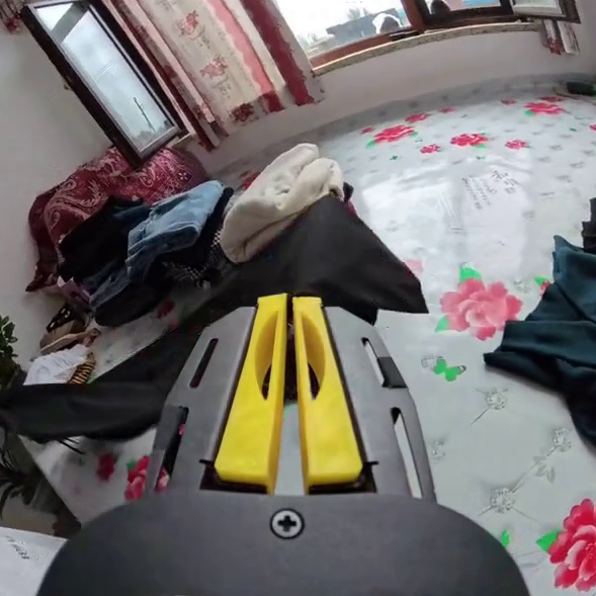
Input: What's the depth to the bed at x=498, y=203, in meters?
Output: 0.691 m
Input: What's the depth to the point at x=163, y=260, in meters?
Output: 0.815 m
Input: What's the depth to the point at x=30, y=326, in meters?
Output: 1.374 m
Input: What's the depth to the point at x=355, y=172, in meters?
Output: 1.161 m
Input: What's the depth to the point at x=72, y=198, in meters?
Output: 1.379 m
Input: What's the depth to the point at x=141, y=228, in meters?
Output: 0.933 m
